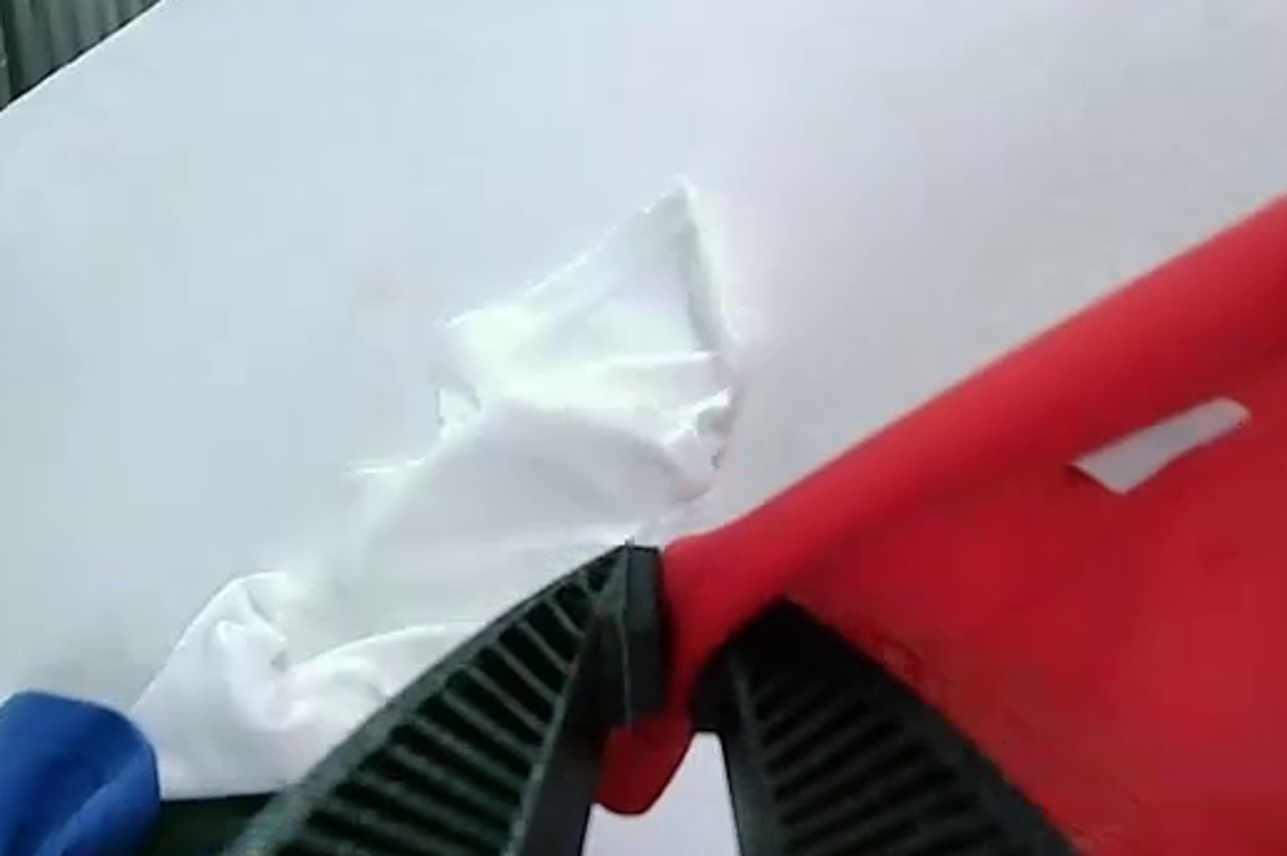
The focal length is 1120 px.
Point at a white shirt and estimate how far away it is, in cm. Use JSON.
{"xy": [578, 429], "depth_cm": 32.4}
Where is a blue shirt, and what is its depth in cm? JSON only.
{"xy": [28, 827], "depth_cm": 31.5}
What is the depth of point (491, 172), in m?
0.384
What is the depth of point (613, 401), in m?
0.326
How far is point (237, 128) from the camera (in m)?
0.434
